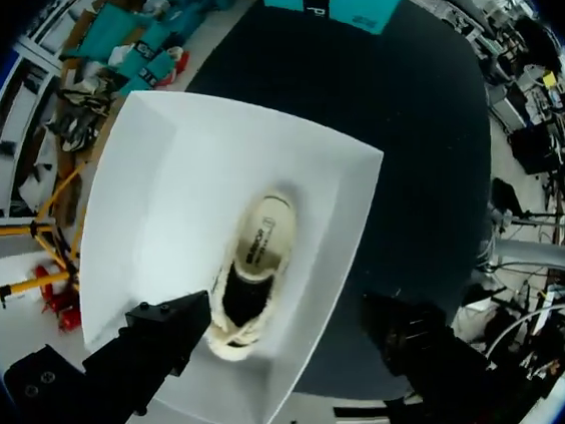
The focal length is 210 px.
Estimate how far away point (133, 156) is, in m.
0.23
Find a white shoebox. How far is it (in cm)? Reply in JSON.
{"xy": [159, 175], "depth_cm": 30.8}
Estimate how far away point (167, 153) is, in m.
0.31
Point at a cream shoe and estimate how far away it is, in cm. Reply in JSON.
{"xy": [250, 277], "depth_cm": 23.8}
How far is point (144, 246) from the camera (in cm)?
30.9
